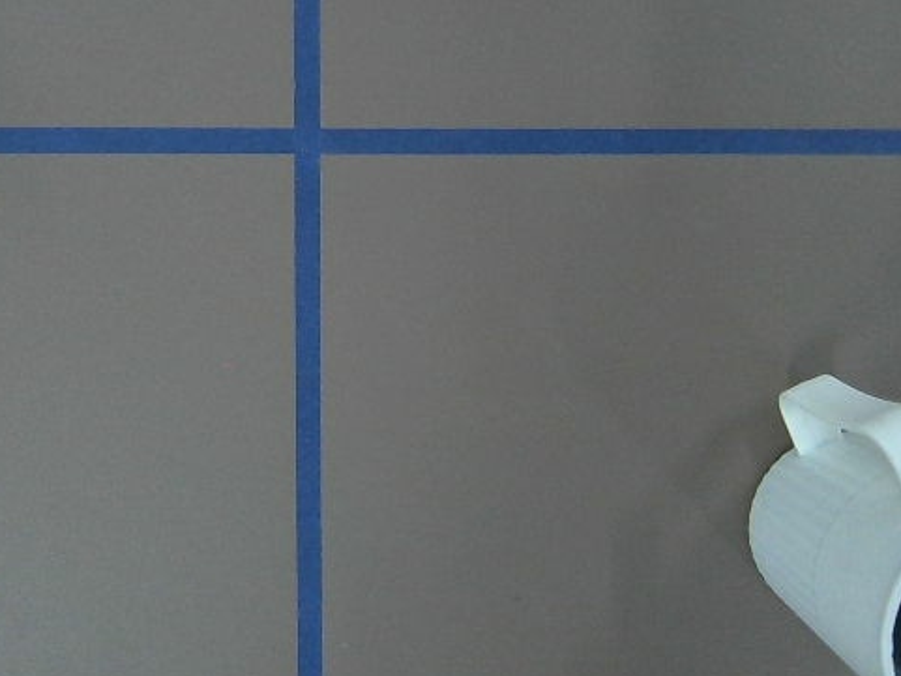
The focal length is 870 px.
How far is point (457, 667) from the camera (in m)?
0.352
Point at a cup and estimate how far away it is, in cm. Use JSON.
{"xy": [862, 538], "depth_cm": 27.5}
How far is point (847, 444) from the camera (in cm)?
29.9
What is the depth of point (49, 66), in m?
0.333
